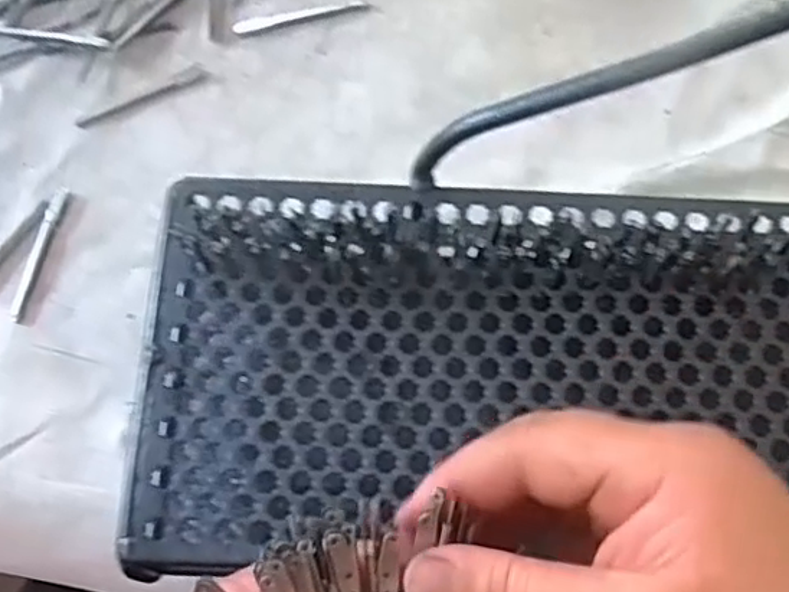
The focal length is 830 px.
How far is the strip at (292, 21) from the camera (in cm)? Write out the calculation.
Endpoints: (231, 32), (368, 2)
Actual size: about 7.1 cm
Size in pixels = sqrt((368 - 231)^2 + (32 - 2)^2) = 140 px
Distance = focal length * actual size / size in pixels = 830 * 7.1 / 140 = 42.1 cm
